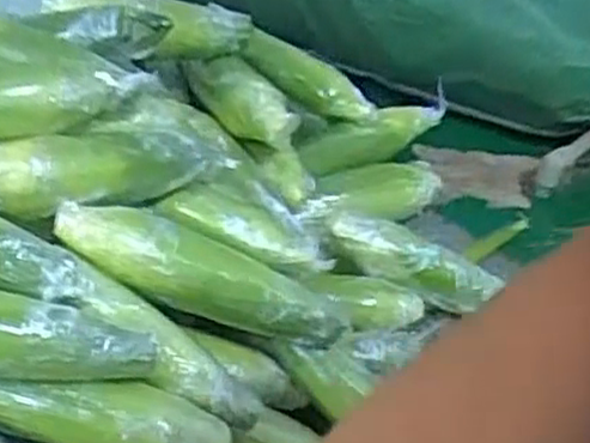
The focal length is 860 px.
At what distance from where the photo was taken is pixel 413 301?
33.22 inches

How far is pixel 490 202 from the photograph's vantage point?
3.535ft

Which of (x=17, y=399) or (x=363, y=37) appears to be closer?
(x=17, y=399)

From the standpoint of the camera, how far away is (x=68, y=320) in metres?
0.547

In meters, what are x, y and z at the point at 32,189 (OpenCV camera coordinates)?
(-0.190, -0.023, 0.608)

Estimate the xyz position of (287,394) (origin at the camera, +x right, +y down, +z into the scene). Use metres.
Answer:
(-0.006, 0.144, 0.709)

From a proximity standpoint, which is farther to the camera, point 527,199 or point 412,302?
point 527,199

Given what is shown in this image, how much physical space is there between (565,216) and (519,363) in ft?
2.549

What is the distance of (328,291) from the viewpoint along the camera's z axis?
82.4cm

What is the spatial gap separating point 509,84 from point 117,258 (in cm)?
68.8

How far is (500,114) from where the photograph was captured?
118.6 centimetres

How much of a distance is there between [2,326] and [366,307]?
0.396 meters

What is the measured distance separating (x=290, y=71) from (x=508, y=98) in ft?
1.077

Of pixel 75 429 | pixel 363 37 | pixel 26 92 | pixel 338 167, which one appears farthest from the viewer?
pixel 363 37

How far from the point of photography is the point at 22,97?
24.05 inches

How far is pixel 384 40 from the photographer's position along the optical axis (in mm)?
1247

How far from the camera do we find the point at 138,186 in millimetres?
681

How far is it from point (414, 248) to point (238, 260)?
23.6cm

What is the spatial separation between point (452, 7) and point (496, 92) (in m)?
0.126

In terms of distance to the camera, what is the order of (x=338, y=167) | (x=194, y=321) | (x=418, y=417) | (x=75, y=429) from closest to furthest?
1. (x=418, y=417)
2. (x=75, y=429)
3. (x=194, y=321)
4. (x=338, y=167)

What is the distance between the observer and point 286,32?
1.292m

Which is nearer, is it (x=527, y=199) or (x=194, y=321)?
(x=194, y=321)

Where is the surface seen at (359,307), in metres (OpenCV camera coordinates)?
(0.061, 0.083, 0.835)
